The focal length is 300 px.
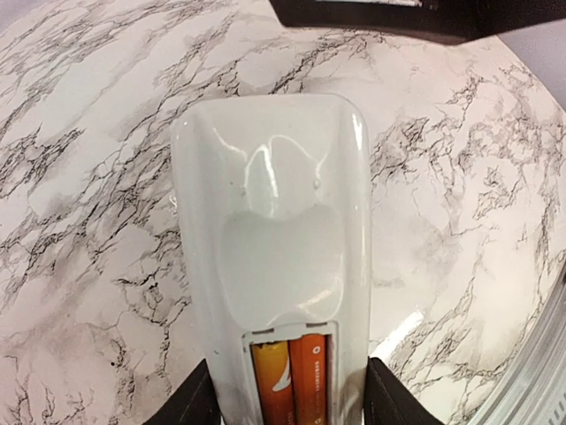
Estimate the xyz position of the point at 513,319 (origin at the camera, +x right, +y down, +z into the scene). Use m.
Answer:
(0.194, 0.087, 0.198)

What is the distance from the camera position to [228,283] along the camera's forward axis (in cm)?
6.8

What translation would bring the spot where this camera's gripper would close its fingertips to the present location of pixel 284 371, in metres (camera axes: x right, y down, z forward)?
(-0.002, -0.013, -0.021)

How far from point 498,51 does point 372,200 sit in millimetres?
358

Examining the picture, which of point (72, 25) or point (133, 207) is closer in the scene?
point (133, 207)

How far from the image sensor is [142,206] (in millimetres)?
192

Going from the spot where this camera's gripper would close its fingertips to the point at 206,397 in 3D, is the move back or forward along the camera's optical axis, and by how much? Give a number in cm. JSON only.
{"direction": "back", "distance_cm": 1.7}

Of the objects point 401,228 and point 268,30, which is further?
point 268,30

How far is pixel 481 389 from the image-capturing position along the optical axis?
0.580ft

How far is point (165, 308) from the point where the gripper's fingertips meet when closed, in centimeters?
11.3

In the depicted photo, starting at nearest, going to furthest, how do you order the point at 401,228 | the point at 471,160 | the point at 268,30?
the point at 401,228 < the point at 471,160 < the point at 268,30

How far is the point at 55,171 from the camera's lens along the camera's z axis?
0.19 meters

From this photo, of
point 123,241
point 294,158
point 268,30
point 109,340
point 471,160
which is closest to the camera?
point 294,158

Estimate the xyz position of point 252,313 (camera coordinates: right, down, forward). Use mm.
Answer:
(-9, 23, 68)

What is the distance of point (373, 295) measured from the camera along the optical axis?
0.19m

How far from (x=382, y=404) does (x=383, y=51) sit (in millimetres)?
312

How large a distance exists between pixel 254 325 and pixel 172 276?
0.13 meters

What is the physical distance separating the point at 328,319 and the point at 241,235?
2.9 centimetres

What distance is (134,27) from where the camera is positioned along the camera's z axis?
248mm

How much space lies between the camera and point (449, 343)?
0.612ft

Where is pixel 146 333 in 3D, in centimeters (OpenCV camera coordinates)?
(-9.1, 7.3, 16.7)

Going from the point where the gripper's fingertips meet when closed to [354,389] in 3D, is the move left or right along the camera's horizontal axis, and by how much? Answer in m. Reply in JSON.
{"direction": "right", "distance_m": 0.018}

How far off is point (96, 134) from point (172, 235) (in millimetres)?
116

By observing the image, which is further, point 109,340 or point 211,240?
point 109,340

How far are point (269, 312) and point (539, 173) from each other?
1.150 ft

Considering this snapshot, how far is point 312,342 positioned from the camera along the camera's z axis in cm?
7.1

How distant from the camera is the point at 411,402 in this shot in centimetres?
6.2
